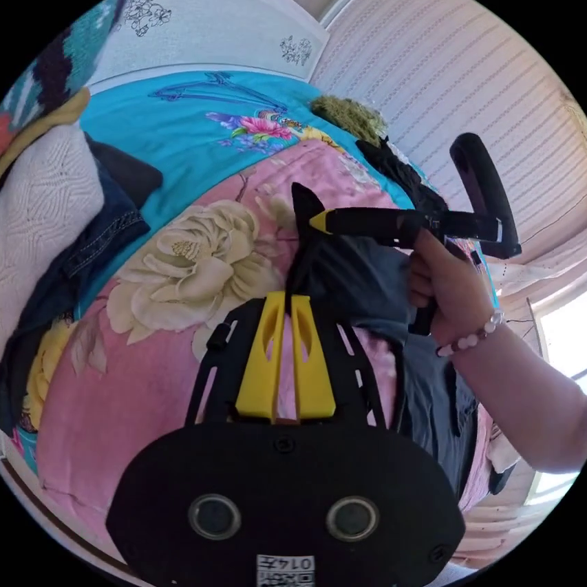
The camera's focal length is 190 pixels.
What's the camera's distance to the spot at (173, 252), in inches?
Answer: 7.3
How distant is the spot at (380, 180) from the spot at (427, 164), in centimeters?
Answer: 142.2
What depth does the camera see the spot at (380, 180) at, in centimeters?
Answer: 56.1
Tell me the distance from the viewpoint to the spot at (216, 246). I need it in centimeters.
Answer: 21.7
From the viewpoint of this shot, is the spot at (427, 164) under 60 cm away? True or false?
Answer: False
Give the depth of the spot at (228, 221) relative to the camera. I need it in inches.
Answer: 9.4
